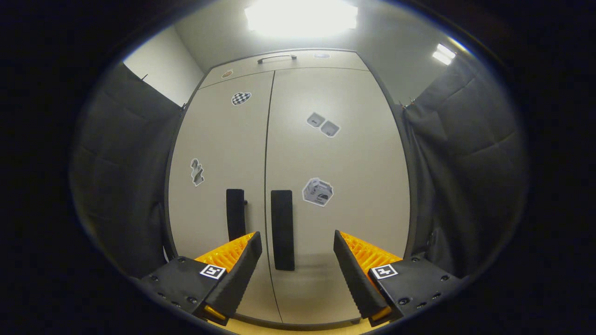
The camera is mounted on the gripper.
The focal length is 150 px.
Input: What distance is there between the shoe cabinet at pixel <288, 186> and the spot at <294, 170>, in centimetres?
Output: 2.8
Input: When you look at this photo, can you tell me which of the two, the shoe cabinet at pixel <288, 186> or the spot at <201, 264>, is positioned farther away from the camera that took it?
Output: shoe cabinet at pixel <288, 186>
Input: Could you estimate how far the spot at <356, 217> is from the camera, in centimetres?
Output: 20.4
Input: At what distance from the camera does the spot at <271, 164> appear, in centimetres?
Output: 23.5
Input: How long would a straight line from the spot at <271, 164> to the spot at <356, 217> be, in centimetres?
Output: 16.2
